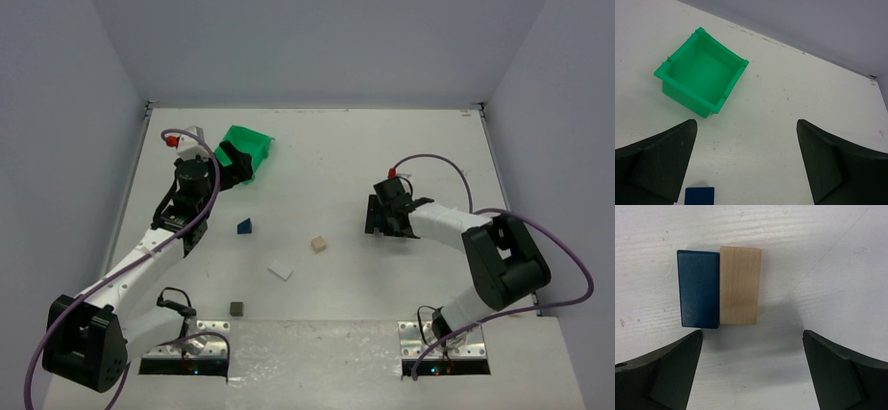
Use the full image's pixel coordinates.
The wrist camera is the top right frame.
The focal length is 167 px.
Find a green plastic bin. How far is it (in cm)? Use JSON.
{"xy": [702, 72], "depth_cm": 39.1}
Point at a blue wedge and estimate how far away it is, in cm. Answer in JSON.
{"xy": [699, 195], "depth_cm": 27.8}
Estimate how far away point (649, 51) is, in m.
0.354
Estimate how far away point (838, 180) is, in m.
0.079
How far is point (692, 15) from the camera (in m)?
0.442
